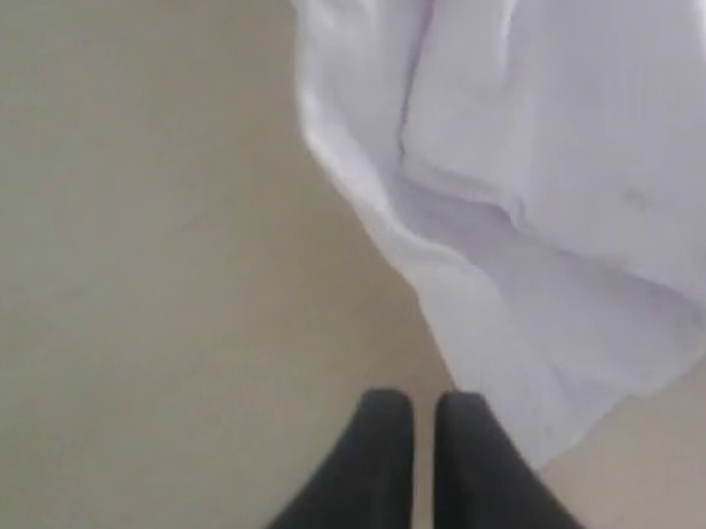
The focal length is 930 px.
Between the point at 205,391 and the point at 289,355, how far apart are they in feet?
0.072

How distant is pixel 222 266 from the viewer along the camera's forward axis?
23.5cm

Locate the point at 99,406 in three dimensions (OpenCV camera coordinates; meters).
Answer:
(-0.058, 0.033, 0.223)

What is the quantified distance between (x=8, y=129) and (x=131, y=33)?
0.037 meters

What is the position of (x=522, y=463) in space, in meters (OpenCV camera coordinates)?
(0.017, 0.020, 0.094)

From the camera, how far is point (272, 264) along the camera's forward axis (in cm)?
23.9

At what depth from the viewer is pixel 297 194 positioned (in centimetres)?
24.3

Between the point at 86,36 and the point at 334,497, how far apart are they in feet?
0.572

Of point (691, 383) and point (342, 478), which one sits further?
point (691, 383)

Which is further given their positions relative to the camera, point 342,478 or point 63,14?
point 63,14

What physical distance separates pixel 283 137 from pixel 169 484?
0.295 feet

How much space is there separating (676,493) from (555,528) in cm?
20.4

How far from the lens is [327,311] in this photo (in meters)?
0.242

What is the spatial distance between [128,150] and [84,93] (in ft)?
0.054

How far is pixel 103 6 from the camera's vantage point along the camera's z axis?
9.22 inches

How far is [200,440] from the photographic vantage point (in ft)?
0.751

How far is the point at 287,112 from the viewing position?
0.804 feet

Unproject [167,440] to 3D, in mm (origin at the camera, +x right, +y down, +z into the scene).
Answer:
(-43, 42, 227)

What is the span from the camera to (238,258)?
237 millimetres

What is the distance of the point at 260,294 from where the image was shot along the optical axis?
237 millimetres

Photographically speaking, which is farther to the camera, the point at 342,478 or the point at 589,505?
the point at 589,505
